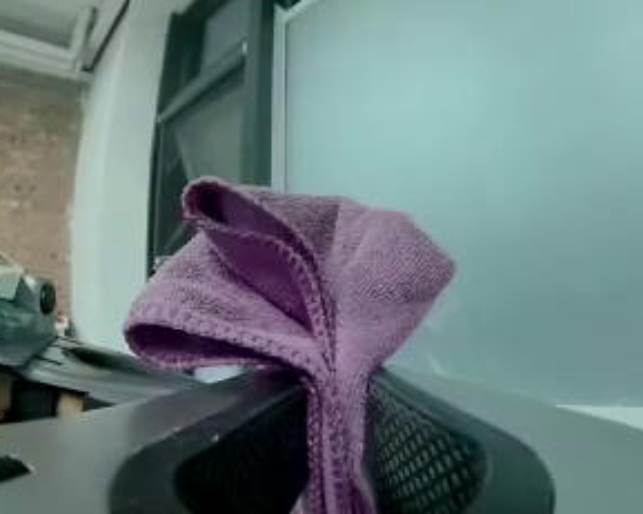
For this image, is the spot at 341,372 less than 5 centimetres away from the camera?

No.

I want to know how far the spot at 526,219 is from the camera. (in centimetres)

Roughly 57.3 centimetres.

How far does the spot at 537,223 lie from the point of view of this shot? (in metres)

Roughly 0.558 metres.

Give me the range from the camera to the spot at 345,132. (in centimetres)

Roughly 88.2 centimetres.

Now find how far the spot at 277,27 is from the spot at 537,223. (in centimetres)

Roughly 107.1 centimetres.

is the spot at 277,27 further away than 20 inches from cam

Yes.

